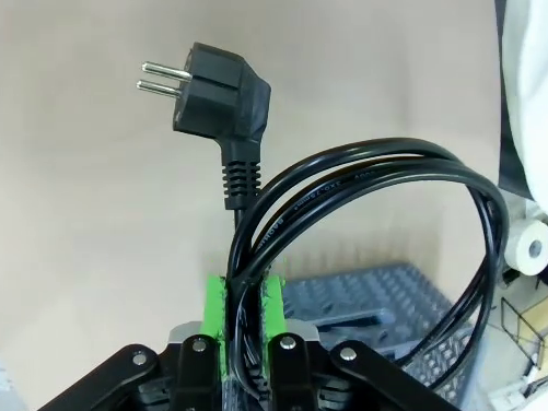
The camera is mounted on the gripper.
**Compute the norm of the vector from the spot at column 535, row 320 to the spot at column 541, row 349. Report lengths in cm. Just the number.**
17.2

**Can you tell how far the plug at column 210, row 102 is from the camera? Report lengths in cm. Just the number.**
13.5

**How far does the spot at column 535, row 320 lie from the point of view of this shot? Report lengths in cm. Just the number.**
144.9

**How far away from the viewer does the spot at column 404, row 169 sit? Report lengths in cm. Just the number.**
14.6

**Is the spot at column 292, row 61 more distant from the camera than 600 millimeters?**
nope

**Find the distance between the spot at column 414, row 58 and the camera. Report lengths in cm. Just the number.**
30.9

